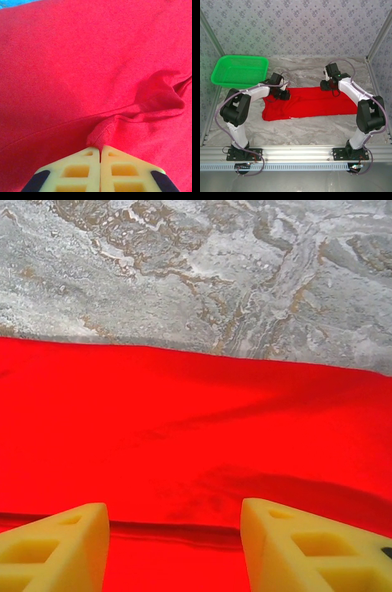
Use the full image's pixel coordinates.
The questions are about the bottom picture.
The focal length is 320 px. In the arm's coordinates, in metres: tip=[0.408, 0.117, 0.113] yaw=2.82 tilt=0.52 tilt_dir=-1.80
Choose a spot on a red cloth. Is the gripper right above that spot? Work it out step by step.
Red cloth: pixel (153, 434)
Where the gripper would land: (181, 469)
Error right in the image ≈ -0.015 m
Error up in the image ≈ 0.019 m
Image right, in the arm's axes = (cos(yaw), sin(yaw)) = (cos(2.82), sin(2.82)) = (-0.949, 0.316)
Image up, in the arm's axes = (-sin(yaw), cos(yaw)) = (-0.316, -0.949)
Move = error right · image right + error up · image up = -0.015 · (-0.949, 0.316) + 0.019 · (-0.316, -0.949) = (0.008, -0.023) m
Target = tip + move = (0.408, 0.117) + (0.008, -0.023) = (0.416, 0.094) m
Distance to move = √(0.008² + (-0.023)²) = 0.024 m
Lined up (within 0.02 m)? 0.024 ≥ 0.02, so no
